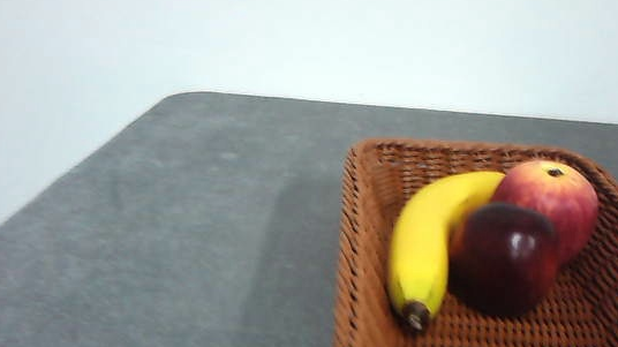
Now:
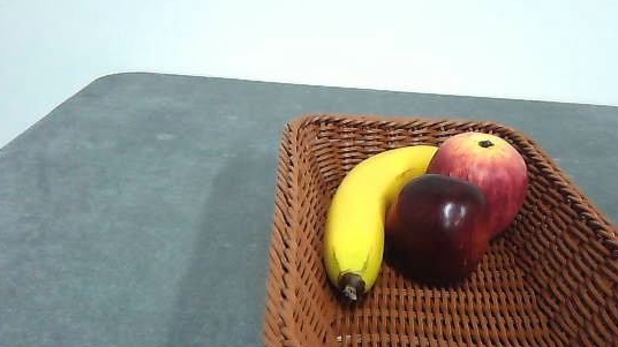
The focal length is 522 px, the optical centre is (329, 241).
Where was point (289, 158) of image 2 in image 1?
[354, 183]
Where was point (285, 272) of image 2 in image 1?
[353, 300]
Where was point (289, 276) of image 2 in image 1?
[358, 304]
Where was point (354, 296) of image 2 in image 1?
[419, 325]
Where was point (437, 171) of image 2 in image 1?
[503, 199]
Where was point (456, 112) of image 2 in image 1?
[516, 134]
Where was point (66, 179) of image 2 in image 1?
[137, 196]
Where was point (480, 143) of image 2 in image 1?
[549, 172]
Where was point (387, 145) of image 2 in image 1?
[450, 170]
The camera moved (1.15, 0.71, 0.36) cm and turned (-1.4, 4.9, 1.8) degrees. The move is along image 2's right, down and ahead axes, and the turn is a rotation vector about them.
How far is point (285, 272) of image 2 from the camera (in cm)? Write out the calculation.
Same point in image 1: (353, 300)
Lens distortion: small
With the camera's turn undone = (353, 300) rotated by (1.4, -4.9, -1.8) degrees = (310, 287)
Disparity in x = 310 - 285 = 25 px
Pixels from centre = 310 - 329 = -19 px
Depth = (focal length · move right - pixels from centre · move ahead) / disparity = (522 · 1.15 - (-19) · 0.36) / 25 = (600.3 - (-6.84)) / 25 = 607.14 / 25 = 24.3 cm
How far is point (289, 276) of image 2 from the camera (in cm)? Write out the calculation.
Same point in image 1: (358, 304)
Lens distortion: small
With the camera's turn undone = (358, 304) rotated by (1.4, -4.9, -1.8) degrees = (315, 291)
Disparity in x = 315 - 289 = 26 px
Pixels from centre = 315 - 329 = -14 px
Depth = (focal length · move right - pixels from centre · move ahead) / disparity = (522 · 1.15 - (-14) · 0.36) / 26 = (600.3 - (-5.04)) / 26 = 605.34 / 26 = 23.3 cm
